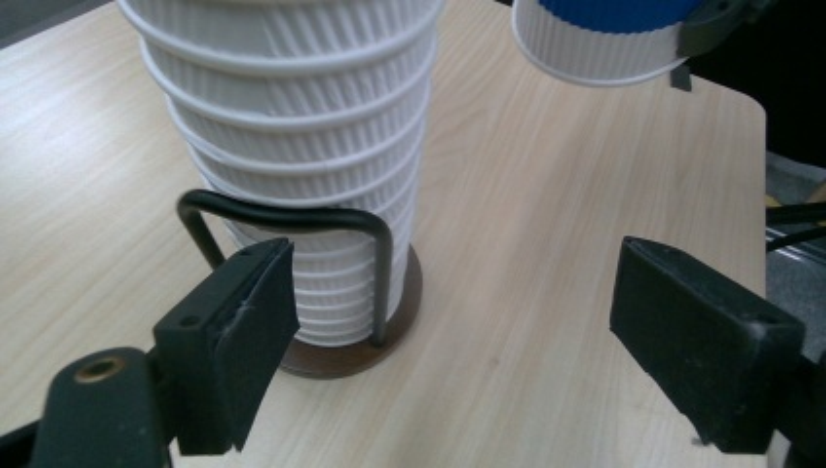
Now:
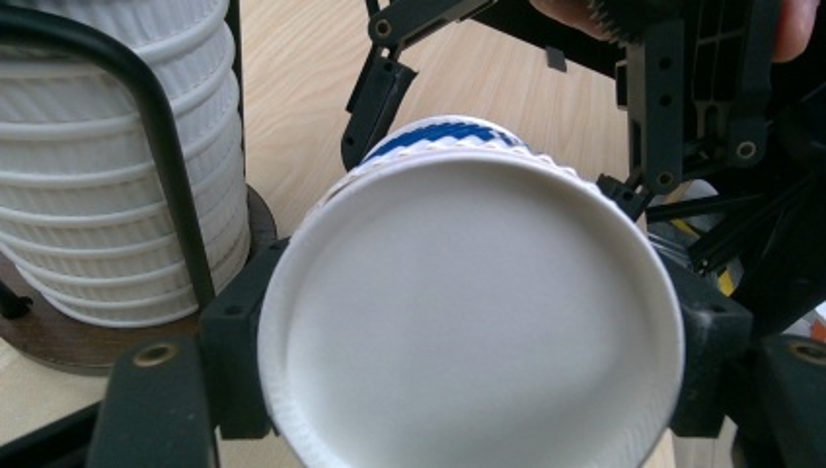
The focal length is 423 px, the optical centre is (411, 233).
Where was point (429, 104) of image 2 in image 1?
[548, 138]
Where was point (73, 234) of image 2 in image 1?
[313, 298]
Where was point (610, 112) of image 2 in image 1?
[738, 136]
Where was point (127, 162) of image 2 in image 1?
[356, 263]
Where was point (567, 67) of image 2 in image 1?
[693, 84]
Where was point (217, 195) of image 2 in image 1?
[395, 267]
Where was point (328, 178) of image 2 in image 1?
[457, 219]
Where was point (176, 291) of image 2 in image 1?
[360, 326]
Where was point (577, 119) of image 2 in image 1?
[698, 148]
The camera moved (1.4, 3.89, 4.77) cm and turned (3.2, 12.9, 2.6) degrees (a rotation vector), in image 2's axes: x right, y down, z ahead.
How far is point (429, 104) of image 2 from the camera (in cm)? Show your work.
In image 1: (548, 138)
Lens distortion: small
Without the rotation = (548, 138) rotated by (-3.2, -12.9, -2.6) degrees = (444, 163)
Disparity in y = 163 - 104 = 59 px
Pixels from centre = 163 - 233 = -70 px
Depth = (focal length * move down - pixels from centre * move ahead) / disparity = (423 * 3.89 - (-70) * 4.77) / 59 = (1645.47 - (-333.9)) / 59 = 1979.37 / 59 = 33.5 cm
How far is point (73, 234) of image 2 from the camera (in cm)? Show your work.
In image 1: (313, 298)
Lens distortion: small
Without the rotation = (313, 298) rotated by (-3.2, -12.9, -2.6) degrees = (207, 336)
Disparity in x = 207 - 73 = 134 px
Pixels from centre = 207 - 411 = -204 px
Depth = (focal length * move right - pixels from centre * move ahead) / disparity = (423 * 1.4 - (-204) * 4.77) / 134 = (592.2 - (-973.08)) / 134 = 1565.28 / 134 = 11.7 cm
